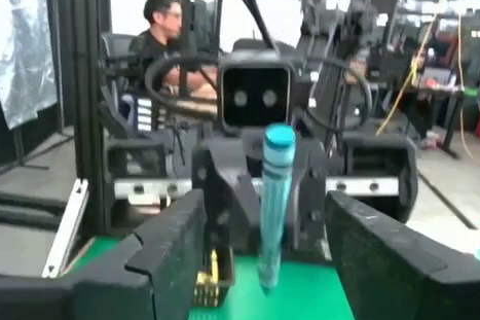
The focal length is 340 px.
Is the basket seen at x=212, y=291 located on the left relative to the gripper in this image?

Yes.

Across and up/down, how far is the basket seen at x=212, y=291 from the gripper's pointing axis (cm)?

Left 4.6 centimeters / down 26.6 centimeters.

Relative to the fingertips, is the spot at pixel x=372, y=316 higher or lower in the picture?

Lower.

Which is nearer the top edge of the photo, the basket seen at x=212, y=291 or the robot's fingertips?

The robot's fingertips.

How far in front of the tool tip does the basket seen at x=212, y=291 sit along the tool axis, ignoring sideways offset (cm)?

24.8 centimeters.

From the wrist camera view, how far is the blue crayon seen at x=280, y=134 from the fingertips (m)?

0.027 meters.

